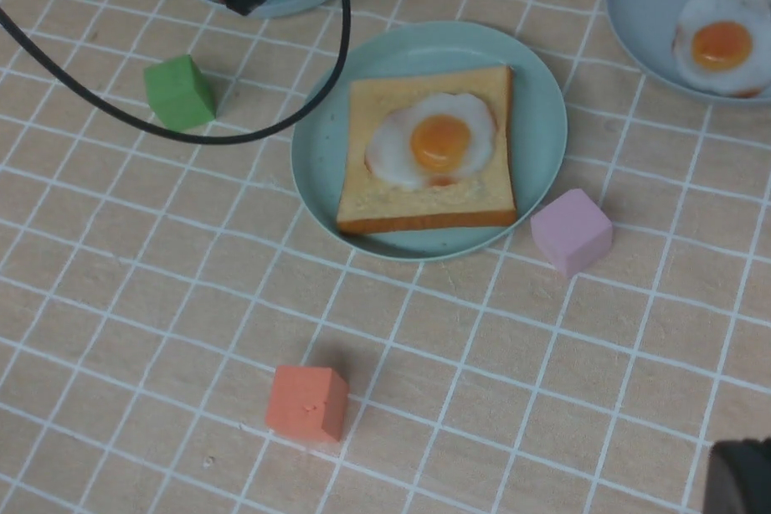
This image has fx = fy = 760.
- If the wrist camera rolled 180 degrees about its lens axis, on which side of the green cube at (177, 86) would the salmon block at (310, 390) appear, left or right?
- Left
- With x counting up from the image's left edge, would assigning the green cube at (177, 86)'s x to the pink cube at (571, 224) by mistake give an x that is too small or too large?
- Too small
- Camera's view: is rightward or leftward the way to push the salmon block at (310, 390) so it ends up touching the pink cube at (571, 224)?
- Rightward
